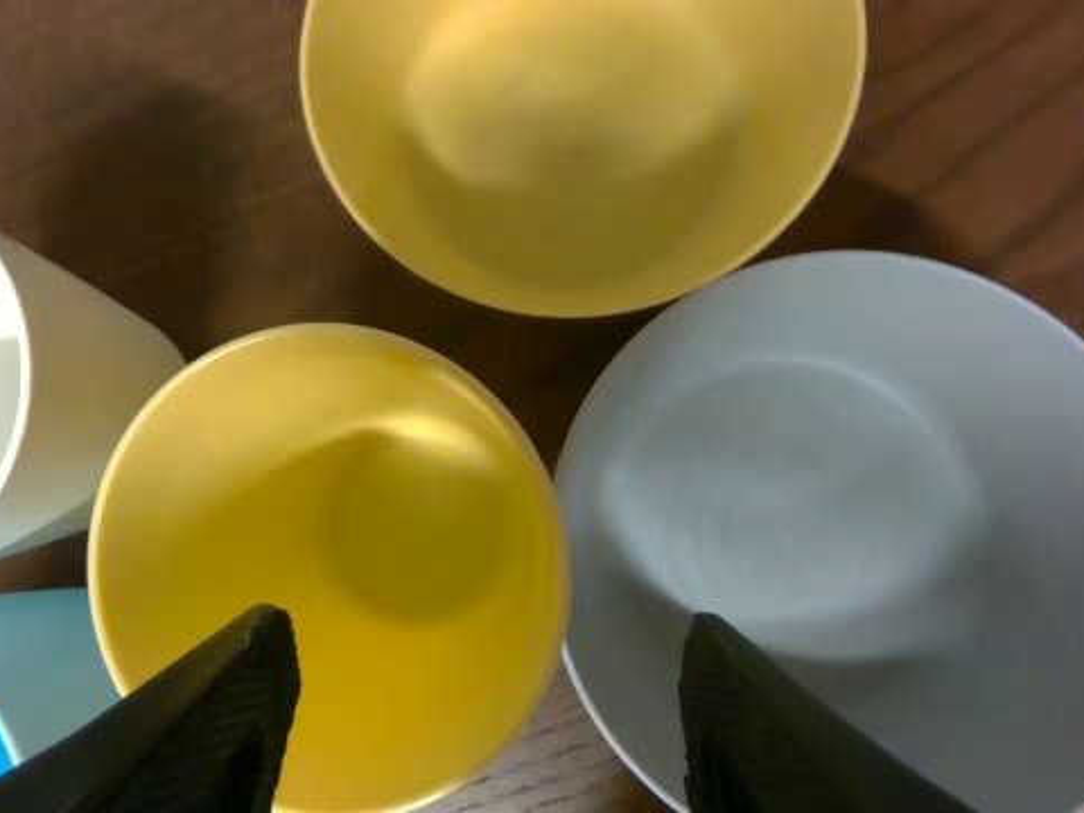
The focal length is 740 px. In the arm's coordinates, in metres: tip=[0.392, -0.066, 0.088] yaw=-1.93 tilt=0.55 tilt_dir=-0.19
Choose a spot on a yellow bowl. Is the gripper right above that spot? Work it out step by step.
Yellow bowl: pixel (328, 484)
Where the gripper would land: (517, 581)
Offset right in the image ≈ -0.042 m
Offset up in the image ≈ 0.025 m
Image right, in the arm's axes = (cos(yaw), sin(yaw)) = (cos(-1.93), sin(-1.93)) = (-0.352, -0.936)
Image up, in the arm's axes = (-sin(yaw), cos(yaw)) = (0.936, -0.352)
Move = offset right · image right + offset up · image up = -0.042 · (-0.352, -0.936) + 0.025 · (0.936, -0.352) = (0.038, 0.031) m
Goal = tip + move = (0.392, -0.066) + (0.038, 0.031) = (0.430, -0.035) m
Distance to move = √(0.038² + 0.031²) = 0.049 m
Lined up (within 0.02 m)? 0.049 ≥ 0.02, so no
